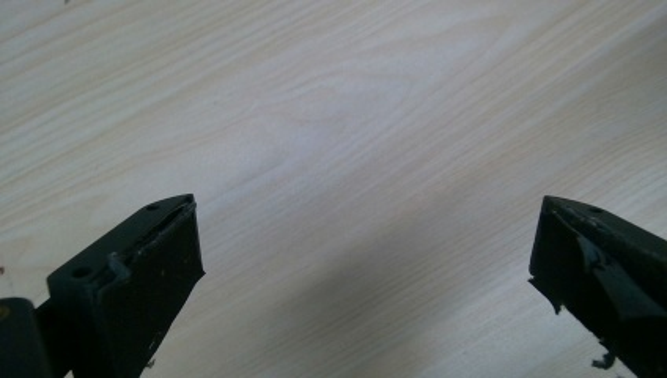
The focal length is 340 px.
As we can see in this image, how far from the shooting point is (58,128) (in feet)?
0.56

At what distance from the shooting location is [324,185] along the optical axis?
0.500ft

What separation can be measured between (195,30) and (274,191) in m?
0.10

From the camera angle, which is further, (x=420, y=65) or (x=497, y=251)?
(x=420, y=65)

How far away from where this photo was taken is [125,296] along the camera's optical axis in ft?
0.20

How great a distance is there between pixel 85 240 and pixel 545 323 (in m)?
0.20

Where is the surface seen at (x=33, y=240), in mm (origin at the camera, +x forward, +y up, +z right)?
(158, -24, -139)

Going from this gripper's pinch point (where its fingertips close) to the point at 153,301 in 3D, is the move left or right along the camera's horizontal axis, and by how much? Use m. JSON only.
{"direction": "left", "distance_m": 0.048}

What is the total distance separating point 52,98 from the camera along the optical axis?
0.570 ft

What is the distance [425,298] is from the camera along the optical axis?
0.454ft

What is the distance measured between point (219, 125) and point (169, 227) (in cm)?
9.6

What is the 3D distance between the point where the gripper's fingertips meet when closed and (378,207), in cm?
3.7

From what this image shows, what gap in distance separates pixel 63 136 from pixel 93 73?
0.04 meters

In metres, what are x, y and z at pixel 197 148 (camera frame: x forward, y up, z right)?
(0.161, 0.019, -0.064)

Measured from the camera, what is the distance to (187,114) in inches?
6.51

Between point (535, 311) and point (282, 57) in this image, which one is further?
point (282, 57)

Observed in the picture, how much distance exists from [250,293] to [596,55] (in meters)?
0.19

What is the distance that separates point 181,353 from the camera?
141 mm

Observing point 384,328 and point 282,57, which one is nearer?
point 384,328

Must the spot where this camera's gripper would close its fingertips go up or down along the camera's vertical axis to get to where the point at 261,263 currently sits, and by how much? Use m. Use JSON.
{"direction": "down", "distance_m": 0.026}

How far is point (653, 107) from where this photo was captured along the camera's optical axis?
0.483ft

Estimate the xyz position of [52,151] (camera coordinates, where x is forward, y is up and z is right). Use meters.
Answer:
(0.167, 0.018, -0.138)

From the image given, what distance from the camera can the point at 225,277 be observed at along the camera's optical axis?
0.482 ft

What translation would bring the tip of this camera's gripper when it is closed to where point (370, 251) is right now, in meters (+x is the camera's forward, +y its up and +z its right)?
(0.032, -0.020, 0.006)
